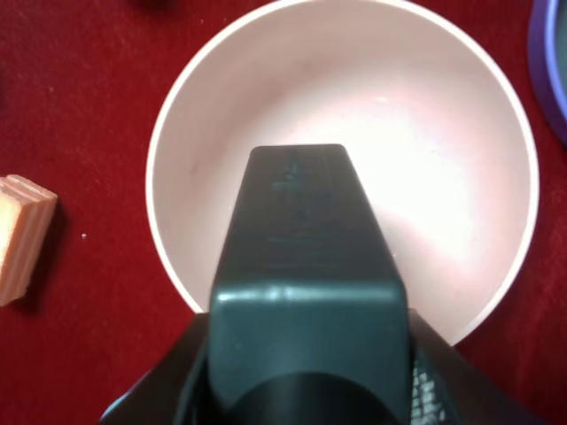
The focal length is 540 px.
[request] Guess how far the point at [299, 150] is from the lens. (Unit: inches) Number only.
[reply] 6.9
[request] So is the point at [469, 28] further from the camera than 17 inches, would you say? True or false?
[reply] False.
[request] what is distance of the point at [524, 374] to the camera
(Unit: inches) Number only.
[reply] 11.3
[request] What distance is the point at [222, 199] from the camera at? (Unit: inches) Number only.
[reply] 10.4
